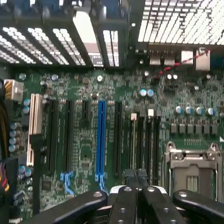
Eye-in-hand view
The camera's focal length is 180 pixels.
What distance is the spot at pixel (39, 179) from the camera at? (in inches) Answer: about 9.0 in
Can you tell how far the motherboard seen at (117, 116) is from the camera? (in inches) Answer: about 9.0 in
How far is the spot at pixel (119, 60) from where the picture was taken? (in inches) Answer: about 8.3 in
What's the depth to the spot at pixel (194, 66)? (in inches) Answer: about 8.3 in
